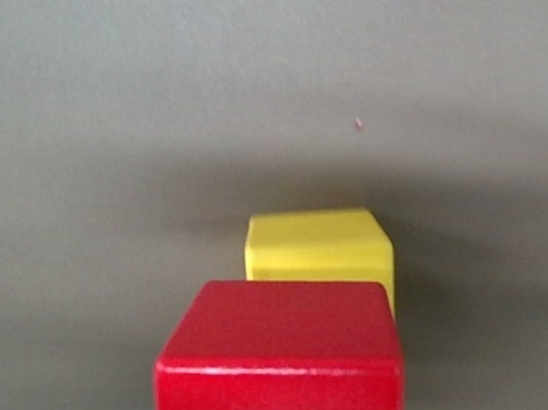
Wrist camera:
(1) how far away is the spot at (309, 233) from the camera in this shot
Answer in mm. No need to be exact. Return JSON.
Solution: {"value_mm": 210}
(2) How much distance separates the camera from the yellow block seen at (321, 253)? Answer in mm. No need to be exact. Return JSON.
Solution: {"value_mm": 193}
(3) Now find how far the spot at (530, 328) is from the yellow block seen at (321, 253). Answer in mm. No need to be exact. Return JSON.
Solution: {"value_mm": 122}
(4) I need to know: is the spot at (484, 368) over 130mm from the camera? Return JSON.
Solution: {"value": true}
